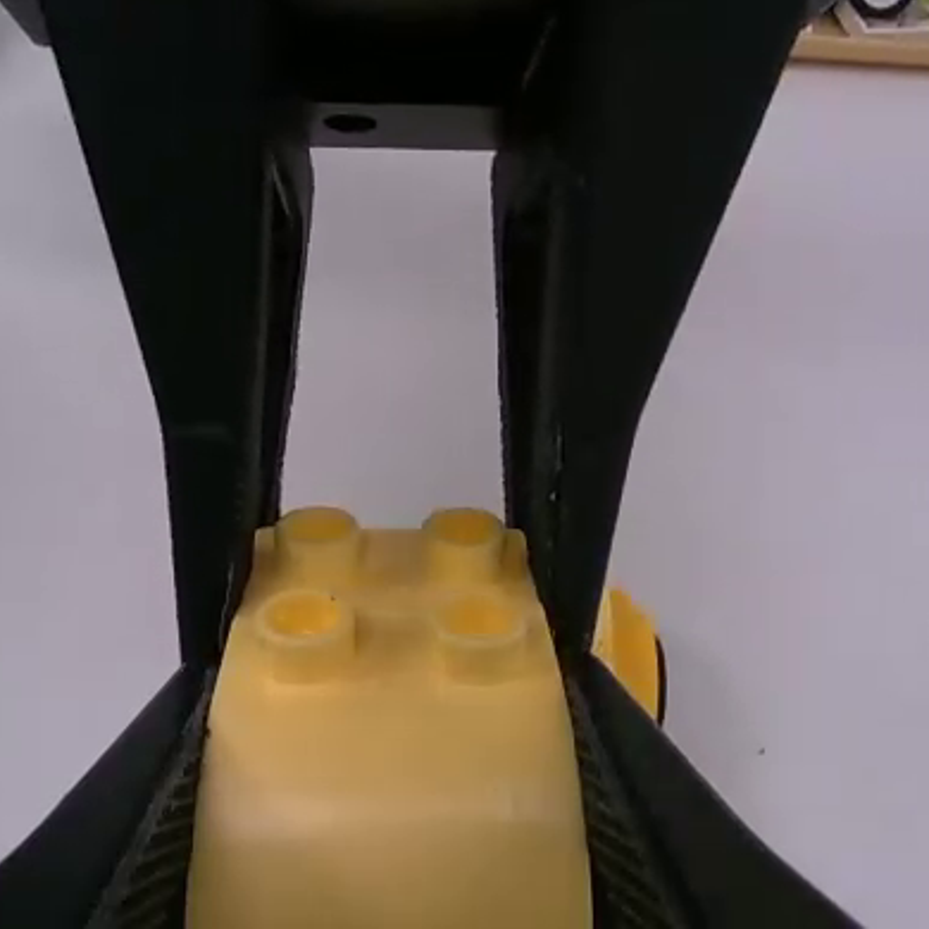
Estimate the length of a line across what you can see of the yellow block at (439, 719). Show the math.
Real size ~ 3.1 cm
Edges: (210, 719), (568, 719)
Apparent size = 568 - 210 = 358 px
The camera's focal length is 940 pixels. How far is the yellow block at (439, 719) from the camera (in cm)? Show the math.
Distance from the camera = focal length * real size / apparent size = 940 * 3.1 / 358 = 8.1 cm
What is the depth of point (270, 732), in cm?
7.8
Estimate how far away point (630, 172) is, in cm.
8.4
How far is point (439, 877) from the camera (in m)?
0.072
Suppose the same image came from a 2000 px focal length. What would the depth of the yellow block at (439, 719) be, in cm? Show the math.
Distance from the camera = focal length * real size / apparent size = 2000 * 3.1 / 358 = 17.3 cm
